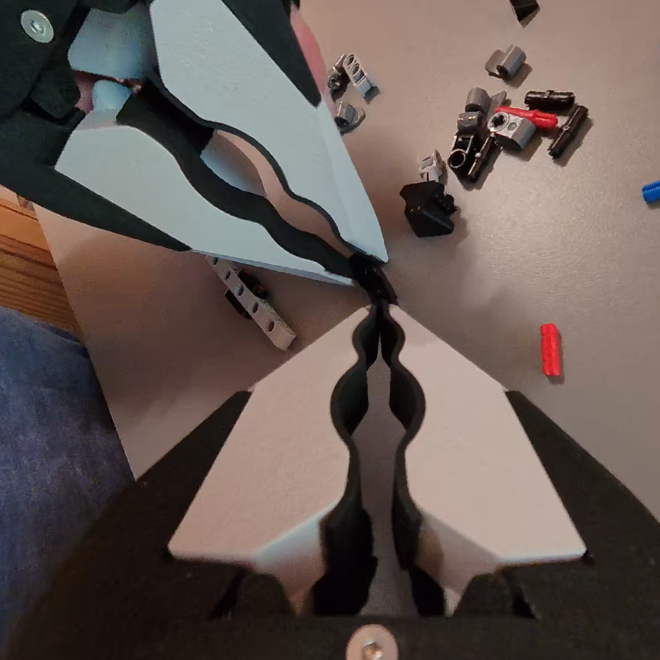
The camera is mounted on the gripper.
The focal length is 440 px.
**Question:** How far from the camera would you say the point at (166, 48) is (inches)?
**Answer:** 4.5 in

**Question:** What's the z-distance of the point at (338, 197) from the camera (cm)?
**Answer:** 14.2 cm

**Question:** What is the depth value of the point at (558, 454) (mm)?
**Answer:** 75 mm

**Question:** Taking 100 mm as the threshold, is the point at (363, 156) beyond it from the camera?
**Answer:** Yes

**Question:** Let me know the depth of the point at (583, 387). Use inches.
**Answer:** 4.6 in

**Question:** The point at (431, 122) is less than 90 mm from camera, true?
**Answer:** No

